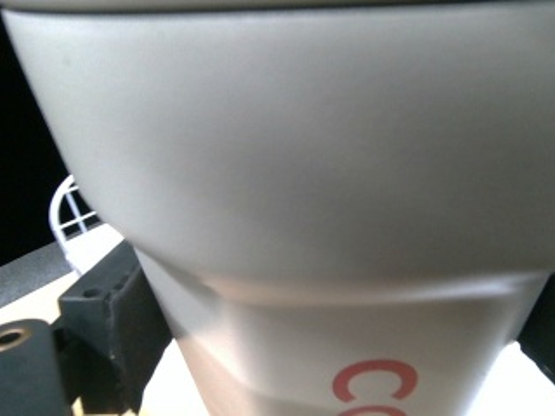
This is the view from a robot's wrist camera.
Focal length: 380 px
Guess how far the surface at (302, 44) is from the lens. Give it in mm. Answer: The depth is 36 millimeters.
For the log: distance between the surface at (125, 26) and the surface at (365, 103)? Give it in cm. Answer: approx 2.4 centimeters
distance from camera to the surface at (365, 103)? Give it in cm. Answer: 3.8 centimeters or so.
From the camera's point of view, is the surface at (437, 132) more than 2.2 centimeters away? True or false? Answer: True
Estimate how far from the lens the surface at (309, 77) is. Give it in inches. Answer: Looks like 1.4 inches.
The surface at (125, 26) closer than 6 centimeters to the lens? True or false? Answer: True
